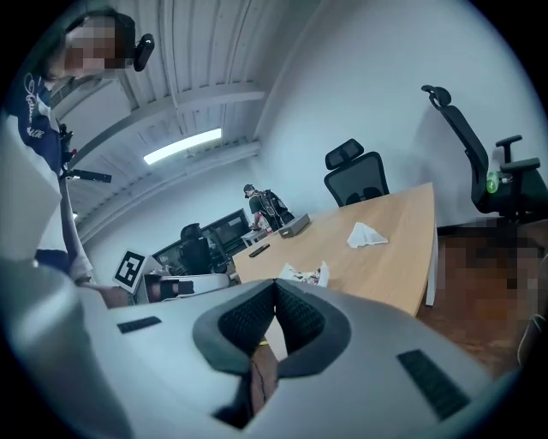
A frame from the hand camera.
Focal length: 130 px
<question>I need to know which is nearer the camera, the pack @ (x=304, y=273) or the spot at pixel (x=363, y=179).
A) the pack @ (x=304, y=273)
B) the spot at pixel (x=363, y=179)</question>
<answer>A) the pack @ (x=304, y=273)</answer>
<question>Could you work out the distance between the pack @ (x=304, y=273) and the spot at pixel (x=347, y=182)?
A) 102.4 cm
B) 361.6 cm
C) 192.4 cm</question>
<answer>A) 102.4 cm</answer>
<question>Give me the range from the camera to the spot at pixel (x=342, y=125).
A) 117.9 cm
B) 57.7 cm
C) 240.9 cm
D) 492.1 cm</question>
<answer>A) 117.9 cm</answer>
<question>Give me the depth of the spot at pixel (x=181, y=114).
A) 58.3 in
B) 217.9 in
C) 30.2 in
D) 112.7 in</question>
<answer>A) 58.3 in</answer>
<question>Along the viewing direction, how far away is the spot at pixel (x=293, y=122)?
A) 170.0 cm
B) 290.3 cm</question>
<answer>A) 170.0 cm</answer>
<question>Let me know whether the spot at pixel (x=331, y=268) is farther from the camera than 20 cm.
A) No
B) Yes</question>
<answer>B) Yes</answer>
